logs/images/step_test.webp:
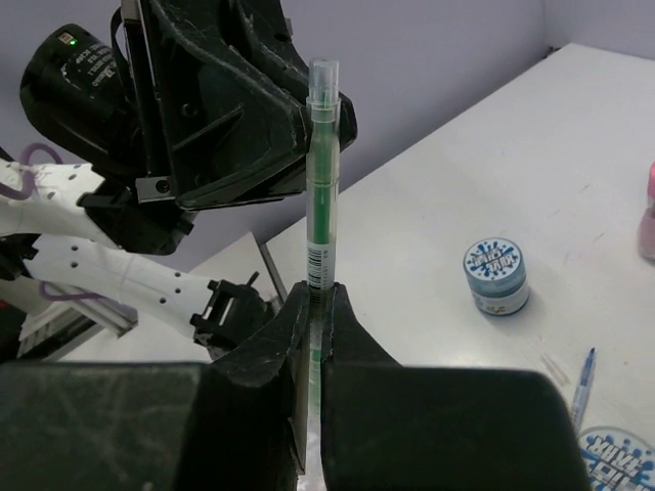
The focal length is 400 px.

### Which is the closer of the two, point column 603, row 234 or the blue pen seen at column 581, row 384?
The blue pen seen at column 581, row 384.

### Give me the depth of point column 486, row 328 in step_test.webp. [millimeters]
About 468 millimetres.

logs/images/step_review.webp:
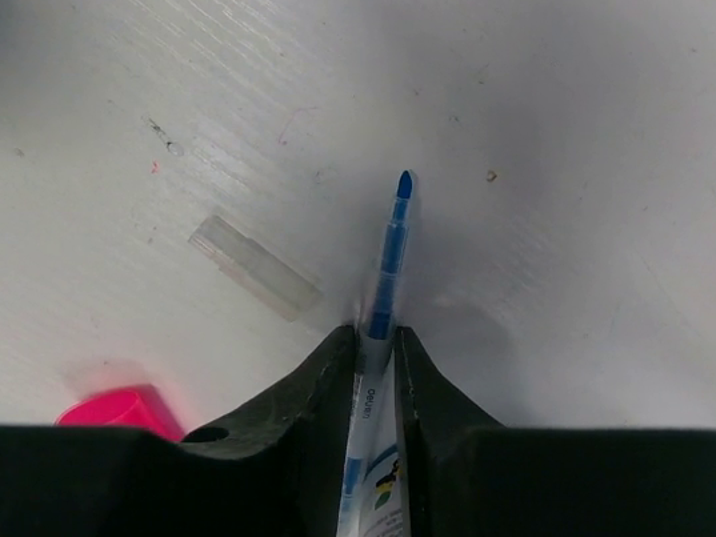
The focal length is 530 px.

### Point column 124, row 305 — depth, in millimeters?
About 147 millimetres.

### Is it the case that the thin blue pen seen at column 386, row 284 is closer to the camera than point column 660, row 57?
No.

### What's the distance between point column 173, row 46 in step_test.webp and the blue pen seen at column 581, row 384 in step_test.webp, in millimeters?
About 441 millimetres.

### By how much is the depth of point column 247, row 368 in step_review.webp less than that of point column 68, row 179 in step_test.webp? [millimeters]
169 millimetres.

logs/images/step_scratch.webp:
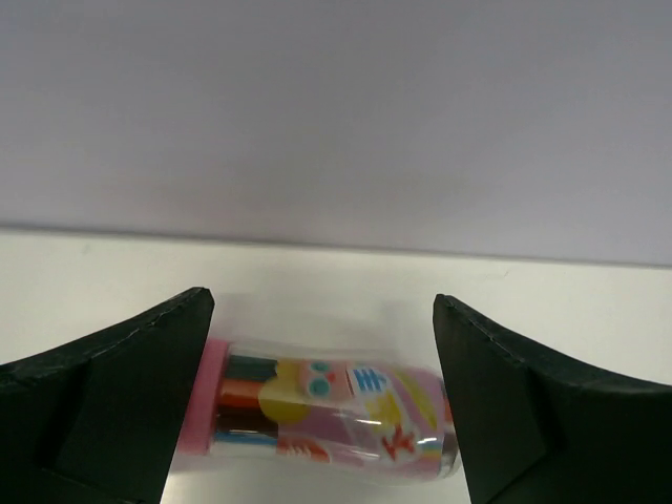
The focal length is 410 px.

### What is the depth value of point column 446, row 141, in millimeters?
About 139 millimetres.

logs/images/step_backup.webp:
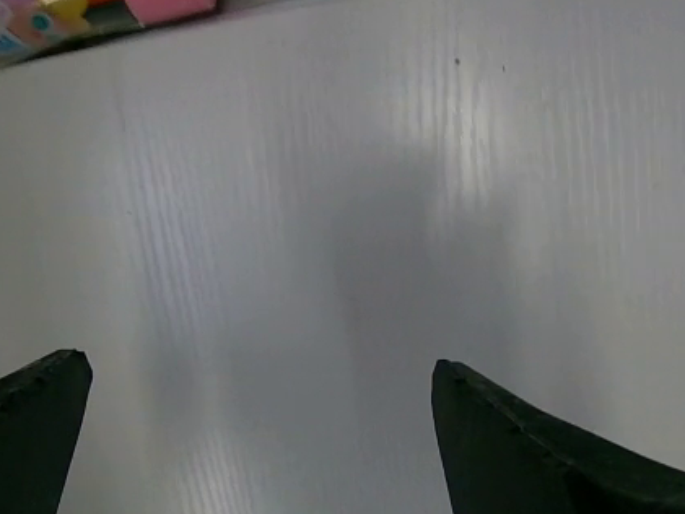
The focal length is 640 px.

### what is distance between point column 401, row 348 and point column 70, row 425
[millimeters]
About 143 millimetres.

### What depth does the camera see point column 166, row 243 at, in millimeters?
About 254 millimetres.

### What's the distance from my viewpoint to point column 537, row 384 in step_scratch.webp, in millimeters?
About 72 millimetres.

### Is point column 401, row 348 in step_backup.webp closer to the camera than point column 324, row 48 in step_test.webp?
Yes.

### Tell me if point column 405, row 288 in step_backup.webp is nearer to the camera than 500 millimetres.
Yes.

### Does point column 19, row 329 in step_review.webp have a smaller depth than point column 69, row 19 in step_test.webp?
Yes.

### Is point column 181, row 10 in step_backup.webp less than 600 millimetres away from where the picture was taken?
Yes.

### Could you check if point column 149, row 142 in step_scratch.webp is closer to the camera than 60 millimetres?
No.

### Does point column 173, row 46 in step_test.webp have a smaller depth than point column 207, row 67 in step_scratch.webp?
No.

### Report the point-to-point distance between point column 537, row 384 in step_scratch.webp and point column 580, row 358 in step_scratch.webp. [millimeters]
About 188 millimetres.

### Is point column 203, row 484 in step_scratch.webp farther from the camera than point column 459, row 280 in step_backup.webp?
No.

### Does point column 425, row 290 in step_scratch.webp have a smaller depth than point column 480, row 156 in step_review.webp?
No.

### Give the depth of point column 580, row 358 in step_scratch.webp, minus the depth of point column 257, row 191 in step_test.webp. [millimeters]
52 millimetres.

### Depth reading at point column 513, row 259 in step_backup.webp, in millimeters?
About 243 millimetres.

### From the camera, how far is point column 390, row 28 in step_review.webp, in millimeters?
About 108 millimetres.

